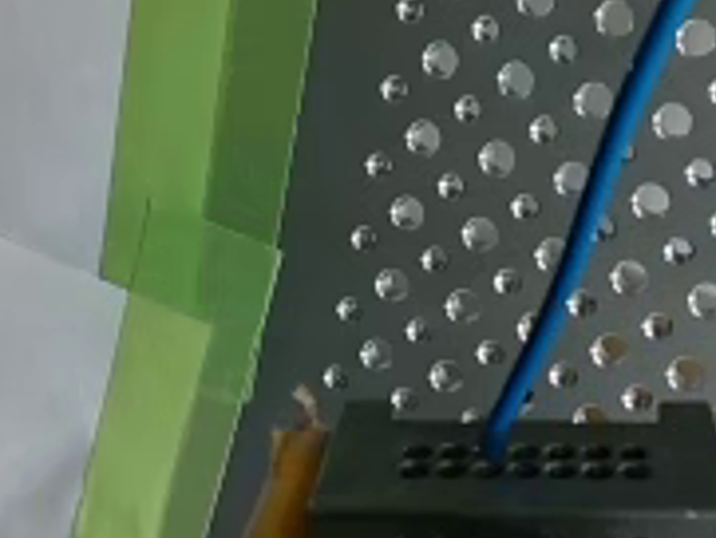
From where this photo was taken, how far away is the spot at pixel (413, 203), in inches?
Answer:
About 12.1 in.
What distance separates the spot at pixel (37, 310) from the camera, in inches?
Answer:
About 14.1 in.
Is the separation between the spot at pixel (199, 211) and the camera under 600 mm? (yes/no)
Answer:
Yes.
